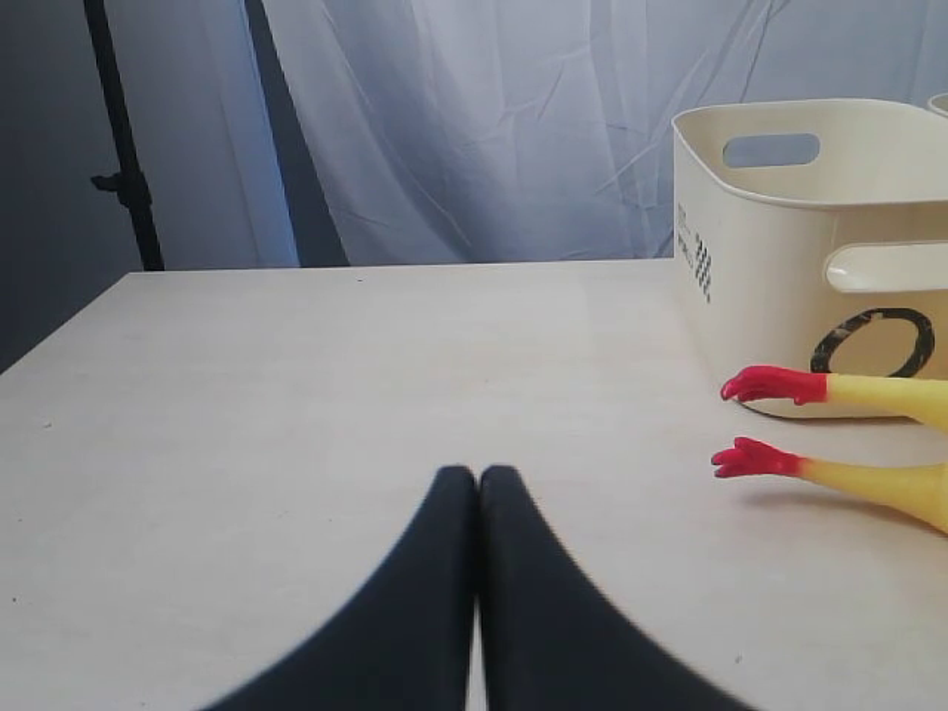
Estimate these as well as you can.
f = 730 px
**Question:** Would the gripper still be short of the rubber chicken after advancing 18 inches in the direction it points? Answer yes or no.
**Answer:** No

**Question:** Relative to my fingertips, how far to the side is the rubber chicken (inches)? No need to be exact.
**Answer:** Right 8 inches

